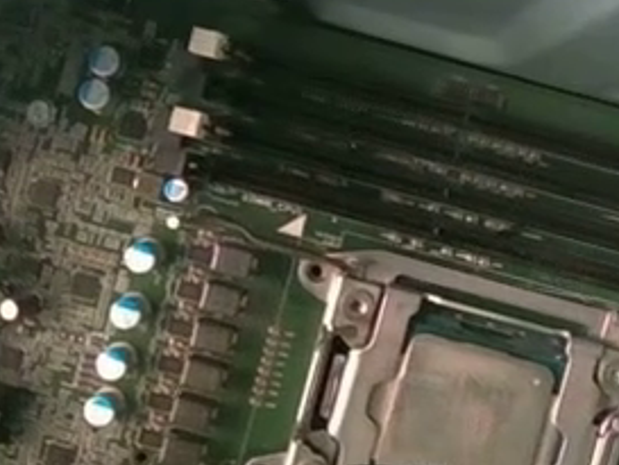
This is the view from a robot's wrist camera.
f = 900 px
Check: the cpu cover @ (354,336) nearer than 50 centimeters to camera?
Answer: Yes.
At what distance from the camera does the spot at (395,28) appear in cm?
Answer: Roughly 22.8 centimeters.
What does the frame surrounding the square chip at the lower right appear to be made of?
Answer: The frame appears to be made of metal.
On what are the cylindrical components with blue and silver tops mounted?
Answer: On a green circuit board
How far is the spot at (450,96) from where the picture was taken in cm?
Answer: Roughly 23.4 centimeters.
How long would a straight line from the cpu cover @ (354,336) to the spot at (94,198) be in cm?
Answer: Roughly 7.8 centimeters.
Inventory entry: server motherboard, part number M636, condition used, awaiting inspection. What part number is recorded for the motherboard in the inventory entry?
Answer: Part number M636
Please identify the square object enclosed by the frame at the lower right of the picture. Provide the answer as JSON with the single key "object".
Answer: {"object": "computer processor"}
